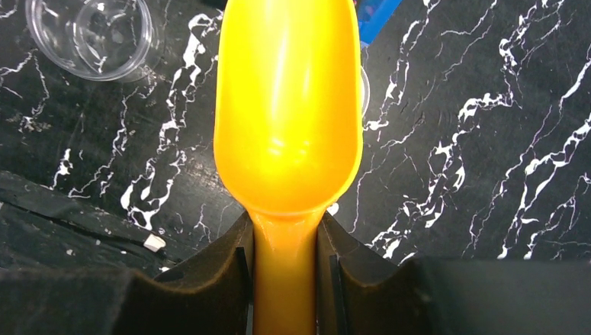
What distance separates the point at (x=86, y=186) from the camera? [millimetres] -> Depth: 319 mm.
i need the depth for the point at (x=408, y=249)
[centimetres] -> Maybe 37.6 cm.
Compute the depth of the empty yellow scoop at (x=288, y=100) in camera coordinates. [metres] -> I'd say 0.150 m.
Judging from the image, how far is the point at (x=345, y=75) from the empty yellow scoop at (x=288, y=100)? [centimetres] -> About 2.7 cm.
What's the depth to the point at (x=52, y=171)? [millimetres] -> 313 mm or so.
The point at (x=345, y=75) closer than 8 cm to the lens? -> no
